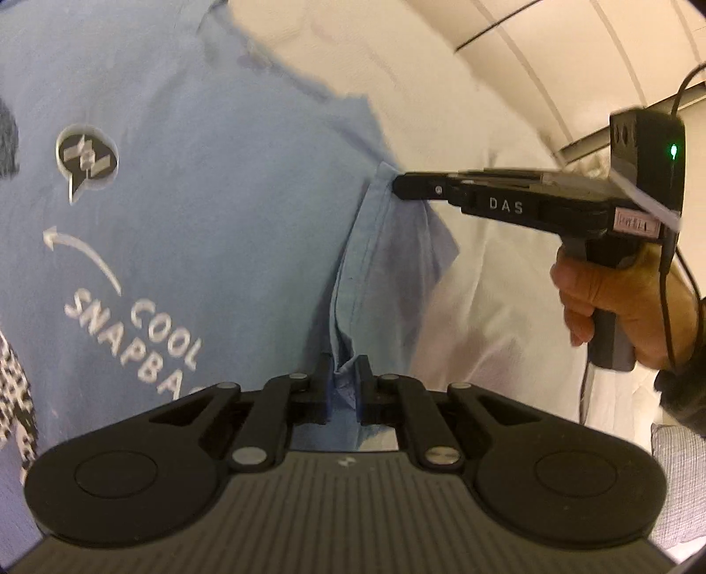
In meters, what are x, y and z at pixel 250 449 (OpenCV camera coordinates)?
(-0.021, 0.035, 0.062)

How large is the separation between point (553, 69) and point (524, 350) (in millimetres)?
1650

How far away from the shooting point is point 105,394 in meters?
0.099

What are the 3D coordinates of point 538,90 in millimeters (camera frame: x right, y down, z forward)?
(971, -1013, 1242)

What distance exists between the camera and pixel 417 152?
306 millimetres

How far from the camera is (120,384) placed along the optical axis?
10.4 centimetres

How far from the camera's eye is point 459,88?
0.505 metres

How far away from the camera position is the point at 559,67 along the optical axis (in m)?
1.088

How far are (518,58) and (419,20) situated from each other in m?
1.018

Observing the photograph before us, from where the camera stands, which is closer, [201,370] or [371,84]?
[201,370]

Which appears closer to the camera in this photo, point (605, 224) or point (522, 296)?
point (605, 224)

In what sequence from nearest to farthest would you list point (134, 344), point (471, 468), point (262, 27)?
1. point (471, 468)
2. point (134, 344)
3. point (262, 27)

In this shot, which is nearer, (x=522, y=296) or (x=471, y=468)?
(x=471, y=468)

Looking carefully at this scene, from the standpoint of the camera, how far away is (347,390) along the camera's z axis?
0.486 feet

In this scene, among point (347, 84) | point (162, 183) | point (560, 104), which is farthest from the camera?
point (560, 104)

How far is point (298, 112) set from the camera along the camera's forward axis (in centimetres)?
20.3

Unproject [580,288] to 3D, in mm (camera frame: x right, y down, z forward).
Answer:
(136, 1, 157)

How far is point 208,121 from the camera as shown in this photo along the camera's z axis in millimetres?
158

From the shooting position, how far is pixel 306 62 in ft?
0.761

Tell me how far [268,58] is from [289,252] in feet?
0.541

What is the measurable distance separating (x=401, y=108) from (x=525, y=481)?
0.355 m

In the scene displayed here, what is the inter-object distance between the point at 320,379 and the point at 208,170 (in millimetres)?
121

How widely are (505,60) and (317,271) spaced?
170.7cm
